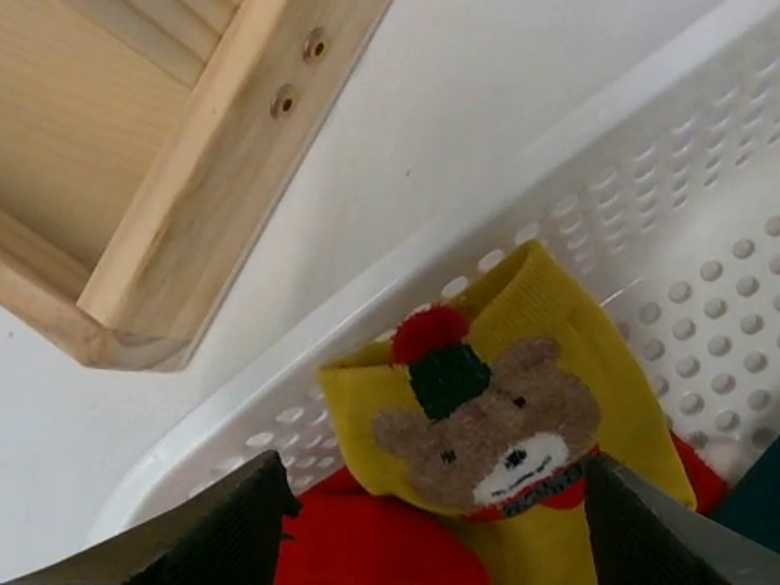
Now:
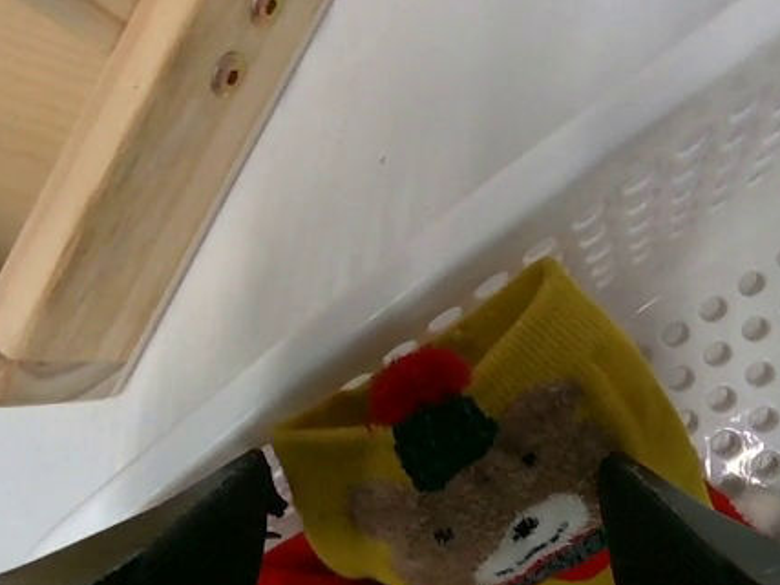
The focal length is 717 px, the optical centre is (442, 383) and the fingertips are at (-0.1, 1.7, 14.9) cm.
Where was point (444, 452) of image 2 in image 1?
[449, 388]
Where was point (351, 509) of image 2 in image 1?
[376, 431]
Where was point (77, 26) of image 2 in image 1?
[170, 63]
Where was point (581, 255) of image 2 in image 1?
[564, 241]
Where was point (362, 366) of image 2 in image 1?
[389, 323]
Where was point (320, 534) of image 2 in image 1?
[352, 452]
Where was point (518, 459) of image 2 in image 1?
[509, 400]
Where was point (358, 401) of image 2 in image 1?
[383, 345]
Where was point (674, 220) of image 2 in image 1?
[644, 215]
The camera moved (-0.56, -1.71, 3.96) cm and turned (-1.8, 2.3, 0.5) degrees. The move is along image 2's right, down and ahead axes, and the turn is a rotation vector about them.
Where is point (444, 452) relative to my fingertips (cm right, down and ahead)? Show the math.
In image 1: (449, 388)
Lens distortion: small
Without the rotation = (449, 388) rotated by (1.8, -2.3, -0.5) degrees = (420, 366)
Disparity in y = 366 - 452 = -86 px
Pixels from centre = 366 - 383 = -17 px
Depth = (focal length · move down - pixels from centre · move ahead) / disparity = (717 · (-1.71) - (-17) · 3.96) / (-86) = (-1226.07 - (-67.32)) / (-86) = -1158.75 / (-86) = 13.5 cm
Right of the camera = (x - centre x) · depth / focal length = (444 - 442) · 13.5 / 717 = 0.0 cm
Down from the camera = (y - centre y) · depth / focal length = (452 - 383) · 13.5 / 717 = 1.3 cm
From the fingertips = (right, down, depth) - fingertips = (0.0, 1.3, 13.5) - (-0.1, 1.7, 14.9) = (0.1, -0.4, -1.4) cm
Between the fingers? maybe
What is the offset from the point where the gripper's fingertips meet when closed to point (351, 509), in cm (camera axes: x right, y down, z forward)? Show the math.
In image 1: (376, 431)
Lens distortion: small
Without the rotation = (376, 431) rotated by (1.8, -2.3, -0.5) degrees = (347, 409)
Disparity in y = 409 - 509 = -100 px
Pixels from centre = 409 - 383 = 26 px
Depth = (focal length · move down - pixels from centre · move ahead) / disparity = (717 · (-1.71) - 26 · 3.96) / (-100) = (-1226.07 - 102.96) / (-100) = -1329.03 / (-100) = 13.3 cm
Right of the camera = (x - centre x) · depth / focal length = (351 - 442) · 13.3 / 717 = -1.7 cm
Down from the camera = (y - centre y) · depth / focal length = (509 - 383) · 13.3 / 717 = 2.3 cm
From the fingertips = (right, down, depth) - fingertips = (-1.7, 2.3, 13.3) - (-0.1, 1.7, 14.9) = (-1.6, 0.6, -1.6) cm
Between the fingers? yes
